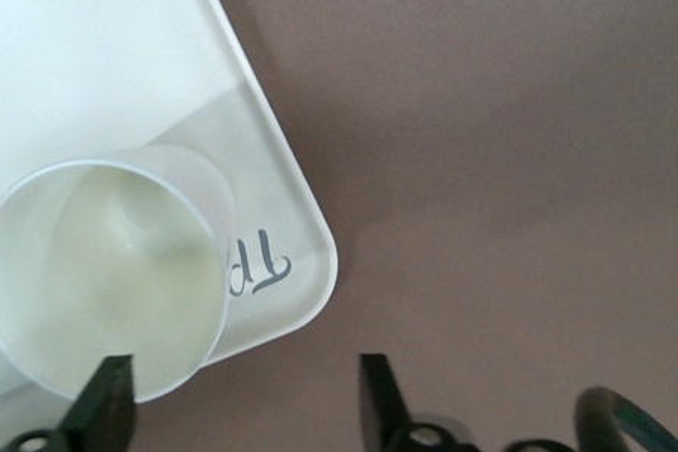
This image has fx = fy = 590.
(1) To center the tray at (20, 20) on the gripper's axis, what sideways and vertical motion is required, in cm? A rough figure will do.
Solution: left 10, then up 11
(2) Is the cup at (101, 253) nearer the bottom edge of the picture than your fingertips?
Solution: no
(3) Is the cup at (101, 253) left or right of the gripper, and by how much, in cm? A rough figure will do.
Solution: left 6
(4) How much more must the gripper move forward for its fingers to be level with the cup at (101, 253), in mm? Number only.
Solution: 76
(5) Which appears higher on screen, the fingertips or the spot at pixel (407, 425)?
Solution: the fingertips
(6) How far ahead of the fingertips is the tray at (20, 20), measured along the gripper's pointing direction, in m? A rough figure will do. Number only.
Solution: 0.09
